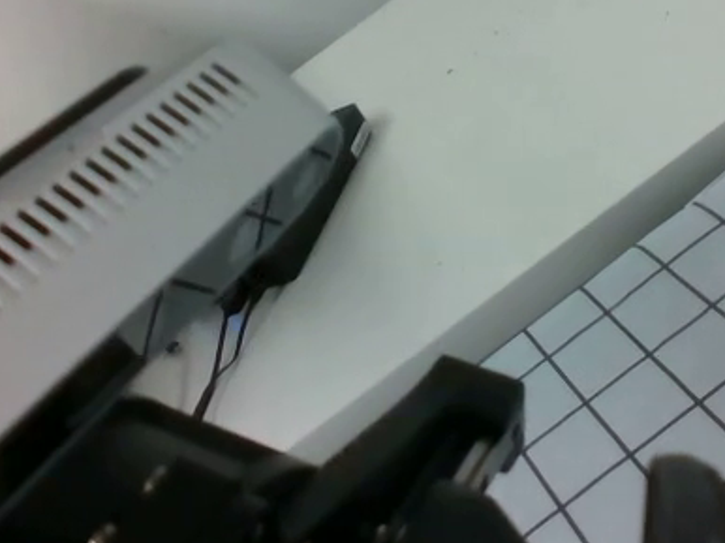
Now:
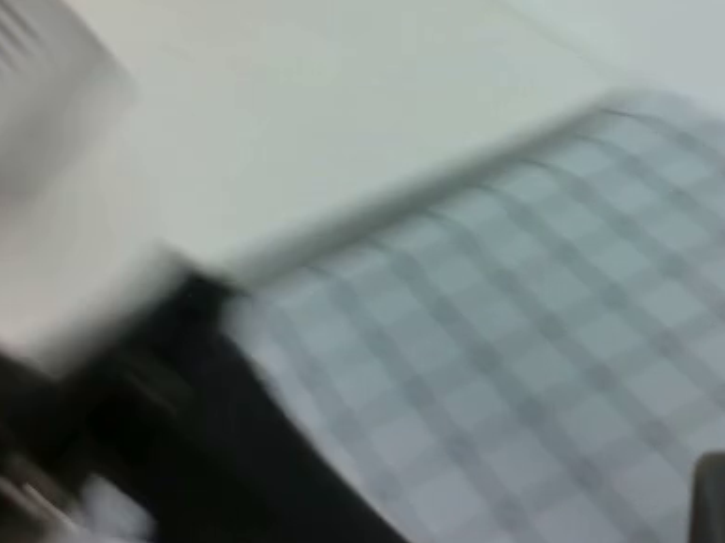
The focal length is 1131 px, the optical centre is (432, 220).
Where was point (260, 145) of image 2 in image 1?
[557, 139]
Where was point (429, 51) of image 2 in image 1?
out of view
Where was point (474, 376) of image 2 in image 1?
out of view
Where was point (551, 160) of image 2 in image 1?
out of view
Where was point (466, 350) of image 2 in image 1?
out of view
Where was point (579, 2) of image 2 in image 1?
out of view
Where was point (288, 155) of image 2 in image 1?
[586, 141]
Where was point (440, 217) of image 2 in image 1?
out of view
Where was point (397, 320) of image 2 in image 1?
out of view
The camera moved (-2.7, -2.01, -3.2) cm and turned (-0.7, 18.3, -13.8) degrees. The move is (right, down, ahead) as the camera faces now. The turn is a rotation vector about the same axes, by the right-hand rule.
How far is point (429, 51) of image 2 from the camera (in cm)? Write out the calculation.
In image 1: out of view, so can't triangulate
Depth: about 88.2 cm
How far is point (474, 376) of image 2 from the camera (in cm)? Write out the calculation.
In image 1: out of view, so can't triangulate
Depth: about 56.6 cm
